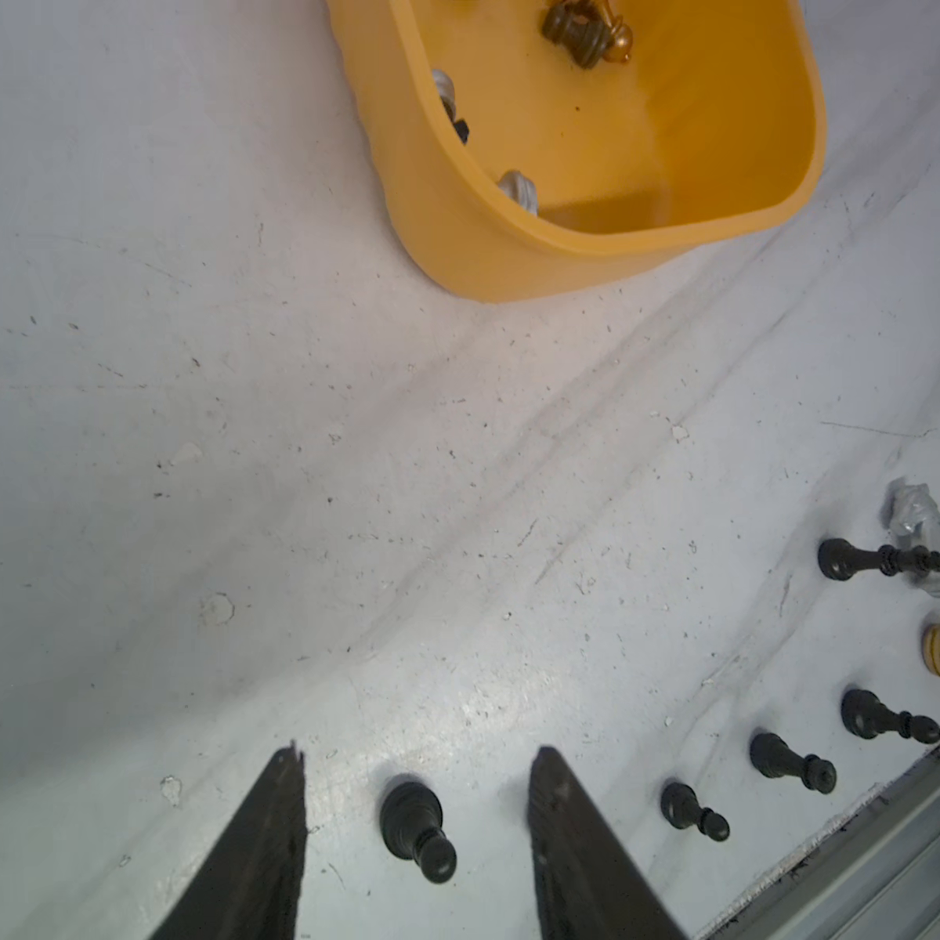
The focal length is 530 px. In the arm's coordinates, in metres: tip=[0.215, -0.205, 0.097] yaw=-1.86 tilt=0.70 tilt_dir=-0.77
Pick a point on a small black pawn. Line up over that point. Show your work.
Small black pawn: pixel (417, 826)
Going straight down, the gripper lands at: (306, 671)
Gap right in the picture ≈ 0.032 m
Gap up in the picture ≈ -0.044 m
Picture right, in the arm's axes = (cos(yaw), sin(yaw)) = (cos(-1.86), sin(-1.86)) = (-0.285, -0.958)
Picture up, in the arm's axes = (-sin(yaw), cos(yaw)) = (0.958, -0.285)
Move = gap right · picture right + gap up · picture up = 0.032 · (-0.285, -0.958) + (-0.044) · (0.958, -0.285) = (-0.051, -0.018) m
New position = tip + move = (0.215, -0.205) + (-0.051, -0.018) = (0.164, -0.223) m
Length of the move = √((-0.051)² + (-0.018)²) = 0.054 m
Lined up before moving (within 0.02 m)? 0.054 ≥ 0.02, so no
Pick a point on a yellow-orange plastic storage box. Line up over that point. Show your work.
Yellow-orange plastic storage box: pixel (481, 243)
Going straight down, the gripper lands at: (306, 671)
Gap right in the picture ≈ 0.039 m
Gap up in the picture ≈ 0.120 m
Picture right, in the arm's axes = (cos(yaw), sin(yaw)) = (cos(-1.86), sin(-1.86)) = (-0.285, -0.958)
Picture up, in the arm's axes = (-sin(yaw), cos(yaw)) = (0.958, -0.285)
Move = gap right · picture right + gap up · picture up = 0.039 · (-0.285, -0.958) + 0.120 · (0.958, -0.285) = (0.104, -0.072) m
New position = tip + move = (0.215, -0.205) + (0.104, -0.072) = (0.319, -0.277) m
Length of the move = √(0.104² + (-0.072)²) = 0.126 m
Lined up before moving (within 0.02 m)? 0.126 ≥ 0.02, so no
